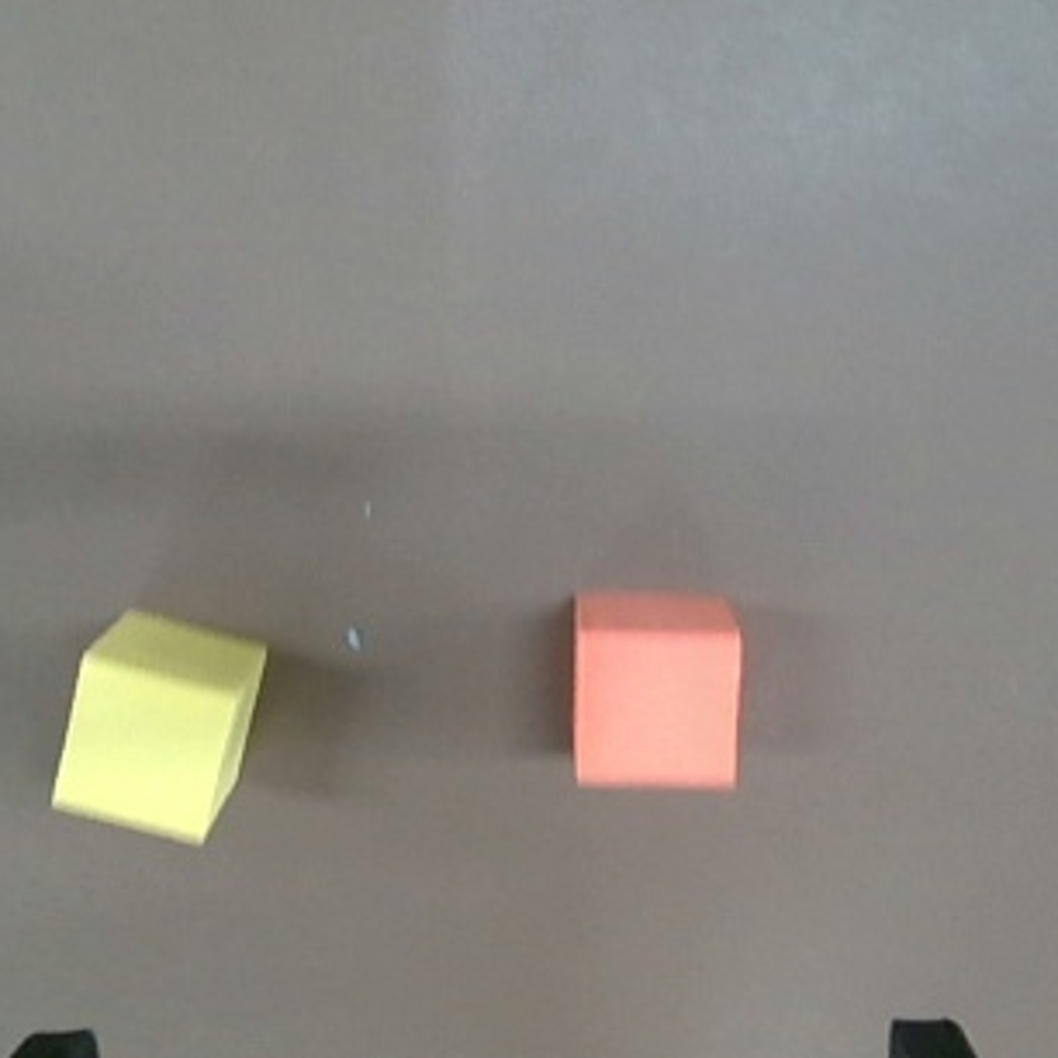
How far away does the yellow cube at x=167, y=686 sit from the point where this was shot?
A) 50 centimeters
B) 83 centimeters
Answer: A)
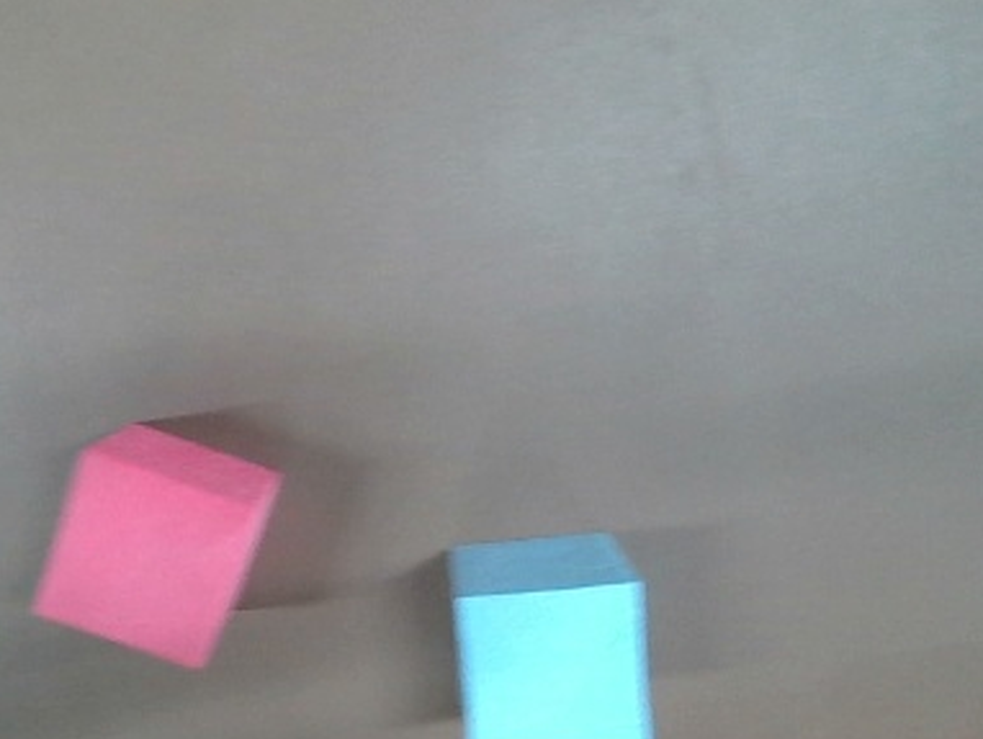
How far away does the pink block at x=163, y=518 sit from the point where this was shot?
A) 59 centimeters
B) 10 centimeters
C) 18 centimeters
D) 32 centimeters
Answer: D)
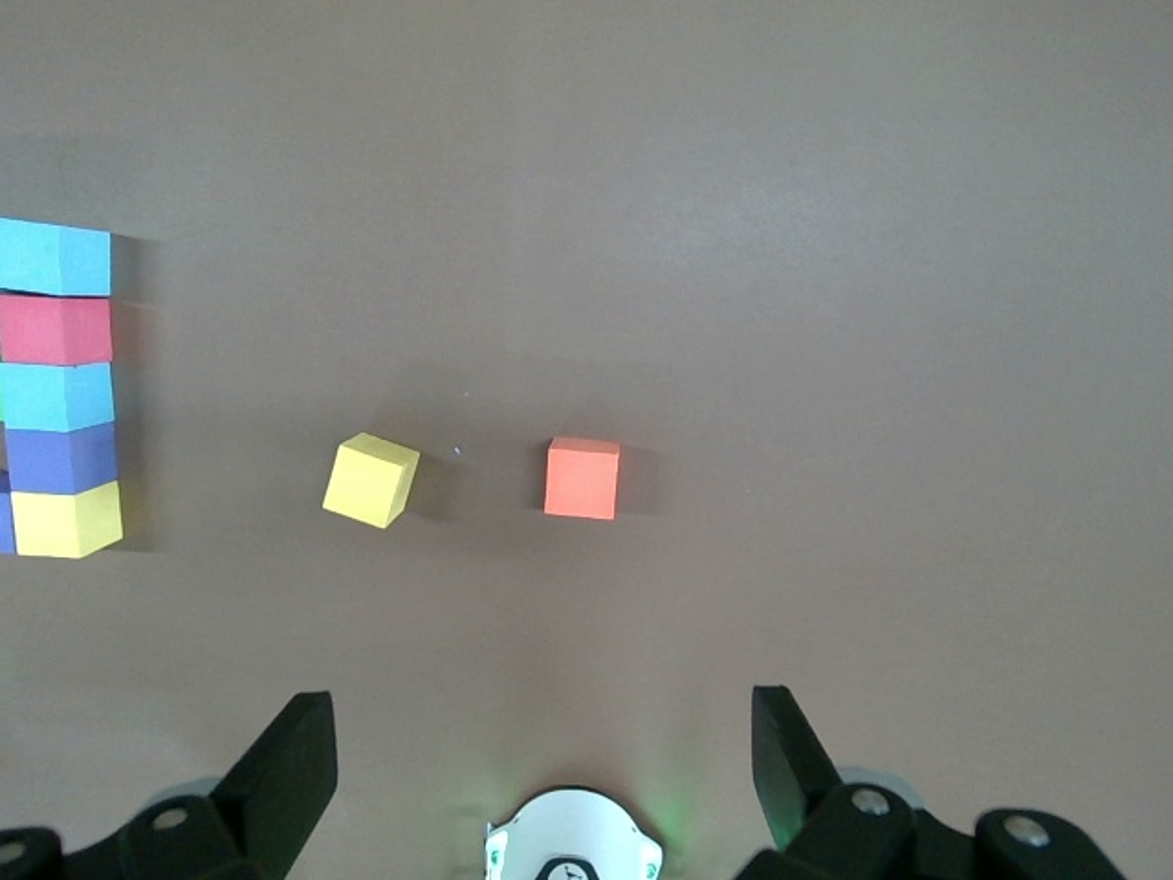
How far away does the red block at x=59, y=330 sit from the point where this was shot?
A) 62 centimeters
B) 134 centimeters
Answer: A)
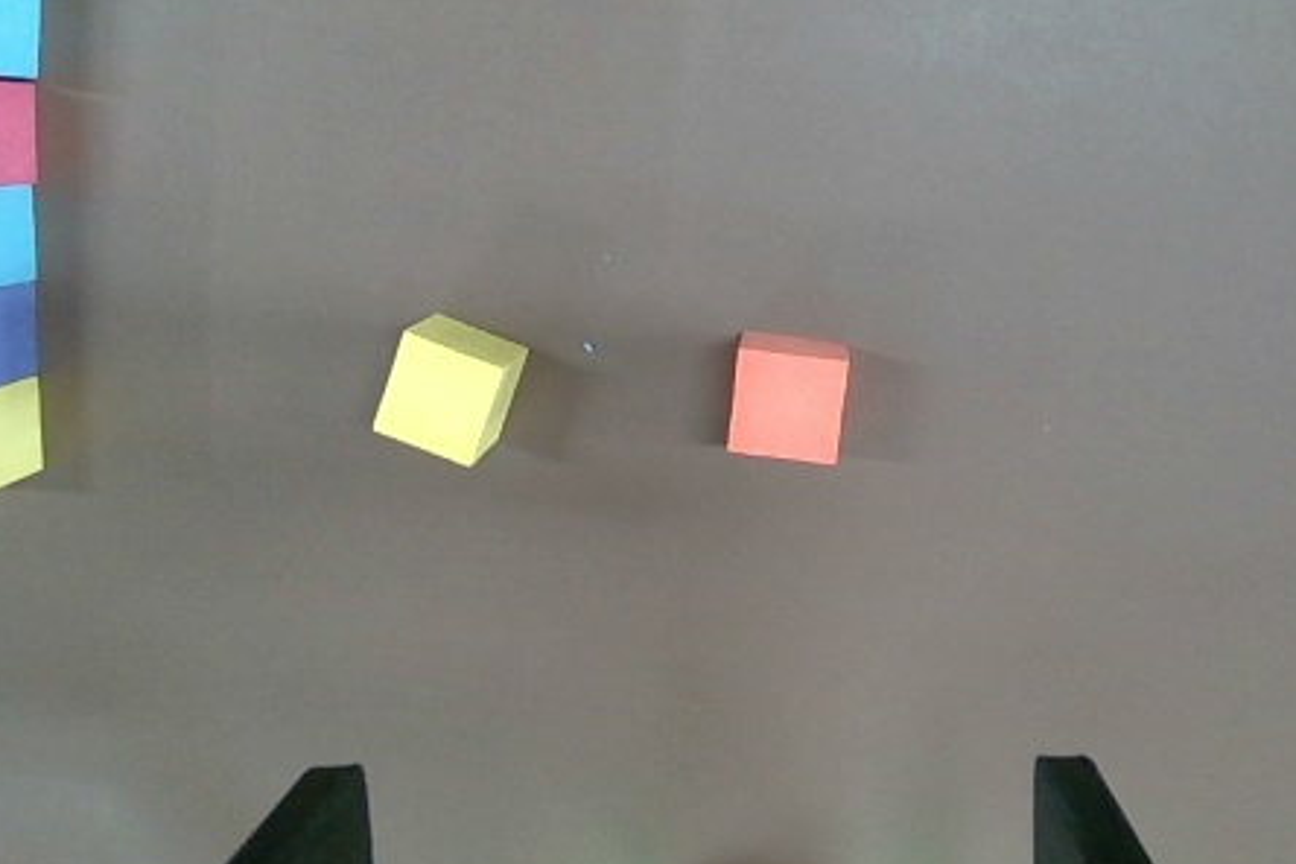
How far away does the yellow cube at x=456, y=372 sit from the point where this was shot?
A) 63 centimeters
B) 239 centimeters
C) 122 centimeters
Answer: A)
